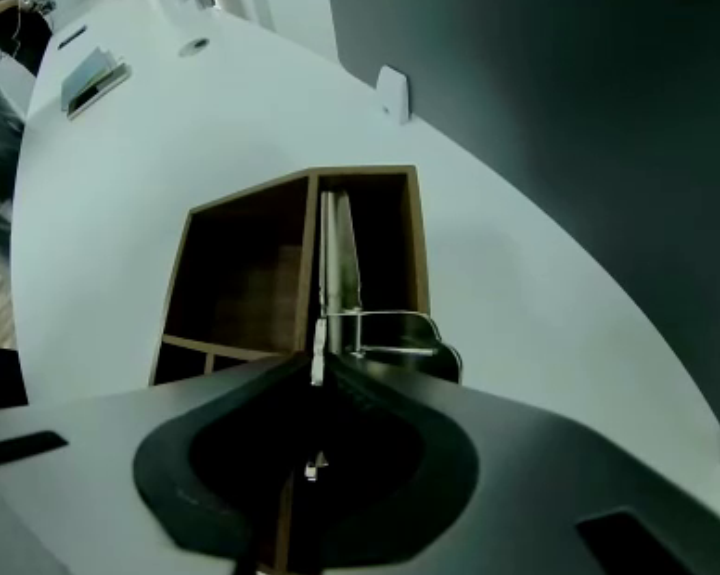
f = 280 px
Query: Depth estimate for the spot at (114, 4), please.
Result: Approximately 0.502 m.
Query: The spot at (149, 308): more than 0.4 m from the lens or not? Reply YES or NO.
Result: NO.
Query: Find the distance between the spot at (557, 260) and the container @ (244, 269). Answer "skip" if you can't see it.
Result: Approximately 0.286 m.
